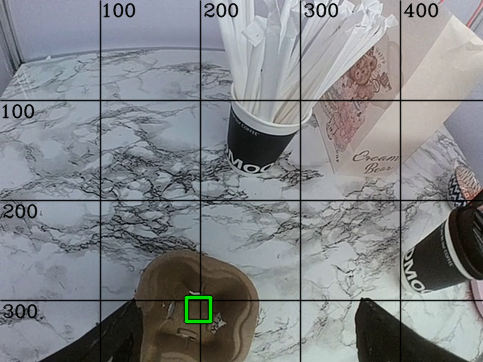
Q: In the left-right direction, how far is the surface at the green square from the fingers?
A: 4.9 cm to the left
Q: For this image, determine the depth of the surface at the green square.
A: 22.9 cm
